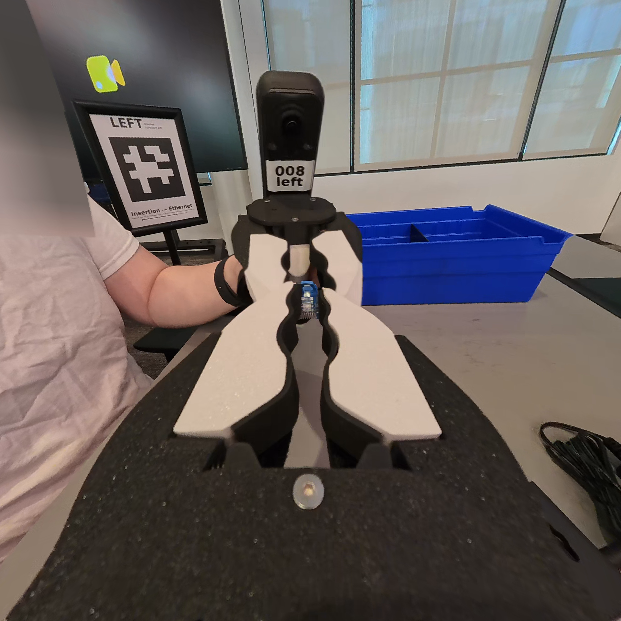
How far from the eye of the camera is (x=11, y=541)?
0.230 m

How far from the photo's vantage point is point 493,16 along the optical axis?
2.013 meters

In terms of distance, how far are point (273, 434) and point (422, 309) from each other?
1.211 ft

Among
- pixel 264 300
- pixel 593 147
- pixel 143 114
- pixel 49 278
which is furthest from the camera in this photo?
pixel 593 147

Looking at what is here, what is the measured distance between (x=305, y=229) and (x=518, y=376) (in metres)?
0.264

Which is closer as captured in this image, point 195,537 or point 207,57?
point 195,537

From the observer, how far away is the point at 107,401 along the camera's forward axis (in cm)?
31.0

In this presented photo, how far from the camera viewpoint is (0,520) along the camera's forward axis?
0.225 meters

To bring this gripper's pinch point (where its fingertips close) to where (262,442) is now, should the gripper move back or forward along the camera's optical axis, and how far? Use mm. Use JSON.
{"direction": "back", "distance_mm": 73}

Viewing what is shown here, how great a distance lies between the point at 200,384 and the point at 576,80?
3581 mm

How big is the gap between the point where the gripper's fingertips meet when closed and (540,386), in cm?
26.8

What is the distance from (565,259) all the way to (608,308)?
188mm

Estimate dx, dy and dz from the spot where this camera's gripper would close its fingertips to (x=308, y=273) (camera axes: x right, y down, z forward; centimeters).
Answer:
(-0.2, -2.2, 8.5)

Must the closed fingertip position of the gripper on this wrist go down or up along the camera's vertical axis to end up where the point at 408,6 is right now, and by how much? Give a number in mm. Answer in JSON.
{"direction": "up", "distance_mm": 2368}

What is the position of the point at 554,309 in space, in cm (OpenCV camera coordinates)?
(34.3, -0.2, 36.6)

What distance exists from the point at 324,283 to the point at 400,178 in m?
2.850

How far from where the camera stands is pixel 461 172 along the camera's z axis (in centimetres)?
248.2

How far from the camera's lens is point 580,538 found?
0.439 ft

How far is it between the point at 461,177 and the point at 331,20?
1.723 metres

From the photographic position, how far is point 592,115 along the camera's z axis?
7.335ft

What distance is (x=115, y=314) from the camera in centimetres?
34.7

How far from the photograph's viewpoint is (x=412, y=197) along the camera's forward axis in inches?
103.51

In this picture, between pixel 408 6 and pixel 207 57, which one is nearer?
pixel 207 57

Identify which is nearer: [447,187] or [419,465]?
[419,465]

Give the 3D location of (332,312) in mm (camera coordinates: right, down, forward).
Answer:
(9, 1, 105)

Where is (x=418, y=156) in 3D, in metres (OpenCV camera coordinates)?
(1.042, -1.485, 2.516)

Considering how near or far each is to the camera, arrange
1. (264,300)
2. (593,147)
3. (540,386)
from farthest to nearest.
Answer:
(593,147)
(540,386)
(264,300)
